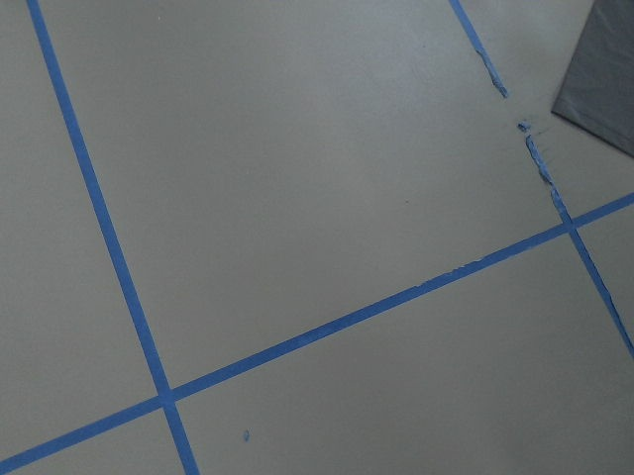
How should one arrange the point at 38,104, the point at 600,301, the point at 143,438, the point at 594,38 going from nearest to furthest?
the point at 143,438 < the point at 38,104 < the point at 600,301 < the point at 594,38

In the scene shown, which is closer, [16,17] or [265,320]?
[265,320]

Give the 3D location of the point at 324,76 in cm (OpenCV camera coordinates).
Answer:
(0.7, -16.1, 45.4)

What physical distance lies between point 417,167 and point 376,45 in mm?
135

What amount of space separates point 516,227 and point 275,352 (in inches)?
10.15

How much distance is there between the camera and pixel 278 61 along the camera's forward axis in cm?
45.1

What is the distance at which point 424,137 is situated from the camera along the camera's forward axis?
17.85 inches

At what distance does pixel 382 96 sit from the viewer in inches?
17.99

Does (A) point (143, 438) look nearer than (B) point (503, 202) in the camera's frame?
Yes

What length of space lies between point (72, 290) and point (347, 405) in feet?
0.821

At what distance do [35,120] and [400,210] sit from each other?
1.118 ft

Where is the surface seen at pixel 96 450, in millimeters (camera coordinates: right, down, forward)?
(-174, 167, 362)

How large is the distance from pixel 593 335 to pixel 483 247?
0.131 m

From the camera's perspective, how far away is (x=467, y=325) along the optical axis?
41.9 centimetres

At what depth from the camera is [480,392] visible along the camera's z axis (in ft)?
1.339

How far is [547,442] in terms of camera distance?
1.332 ft

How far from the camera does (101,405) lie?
0.370m

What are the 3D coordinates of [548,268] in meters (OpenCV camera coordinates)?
(0.221, 0.027, 0.440)

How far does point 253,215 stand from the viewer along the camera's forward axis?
41.6cm

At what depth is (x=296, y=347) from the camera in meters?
0.397

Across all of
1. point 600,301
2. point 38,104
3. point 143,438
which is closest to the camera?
point 143,438

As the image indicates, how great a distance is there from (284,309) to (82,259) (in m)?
0.176
